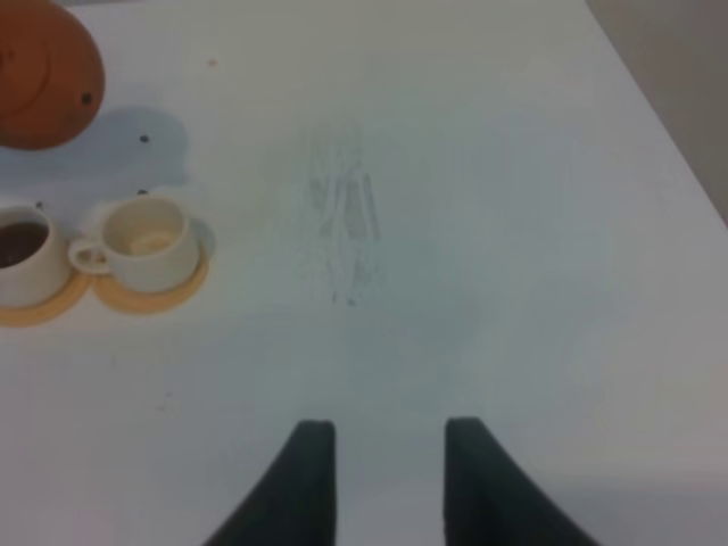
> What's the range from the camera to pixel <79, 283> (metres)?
0.407 m
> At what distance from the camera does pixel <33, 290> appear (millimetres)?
385 mm
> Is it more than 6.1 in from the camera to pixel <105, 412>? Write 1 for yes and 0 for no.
1
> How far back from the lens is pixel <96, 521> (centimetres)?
32.4 cm
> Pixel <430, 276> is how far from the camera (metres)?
0.419 m
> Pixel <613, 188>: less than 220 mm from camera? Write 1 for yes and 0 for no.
0
